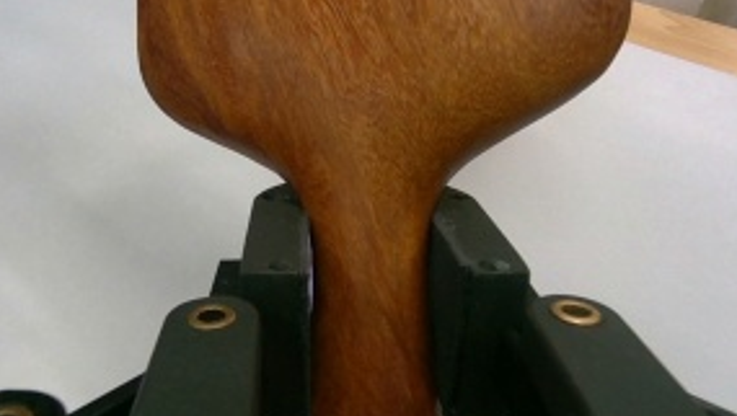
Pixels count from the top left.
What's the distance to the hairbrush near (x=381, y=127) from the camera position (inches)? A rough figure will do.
4 in.
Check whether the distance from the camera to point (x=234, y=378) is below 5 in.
Yes.
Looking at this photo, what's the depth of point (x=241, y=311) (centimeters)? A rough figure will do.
8 cm.
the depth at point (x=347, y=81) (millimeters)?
98 mm.
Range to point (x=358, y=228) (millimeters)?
96 mm.
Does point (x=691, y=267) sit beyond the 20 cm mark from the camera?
Yes.
